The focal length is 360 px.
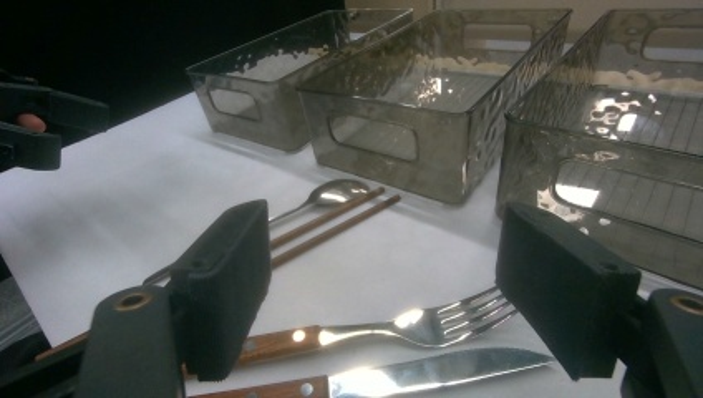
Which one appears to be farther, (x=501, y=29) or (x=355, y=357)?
(x=501, y=29)

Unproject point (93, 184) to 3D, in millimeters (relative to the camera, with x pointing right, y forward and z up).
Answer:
(-276, 384, 15)

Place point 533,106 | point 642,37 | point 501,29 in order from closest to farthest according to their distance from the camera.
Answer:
point 533,106, point 642,37, point 501,29

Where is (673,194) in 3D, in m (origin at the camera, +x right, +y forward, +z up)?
(0.220, 0.243, 0.003)

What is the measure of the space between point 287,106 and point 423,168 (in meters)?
0.152

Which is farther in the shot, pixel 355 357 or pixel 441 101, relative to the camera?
pixel 441 101

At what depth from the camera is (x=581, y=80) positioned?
1.081 feet

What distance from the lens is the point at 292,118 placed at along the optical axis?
35.3cm

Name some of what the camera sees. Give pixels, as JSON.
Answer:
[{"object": "clear bins", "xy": [431, 106]}]

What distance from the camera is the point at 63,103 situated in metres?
0.287

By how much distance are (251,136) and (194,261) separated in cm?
35.0

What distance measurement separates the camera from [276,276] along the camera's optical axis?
9.62 inches

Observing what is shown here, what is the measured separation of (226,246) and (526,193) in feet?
0.666

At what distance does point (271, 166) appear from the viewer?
1.179ft

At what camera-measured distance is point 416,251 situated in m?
0.243

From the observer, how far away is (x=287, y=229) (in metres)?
0.281

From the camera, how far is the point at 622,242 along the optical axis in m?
0.201

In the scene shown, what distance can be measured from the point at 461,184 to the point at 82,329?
10.75 inches
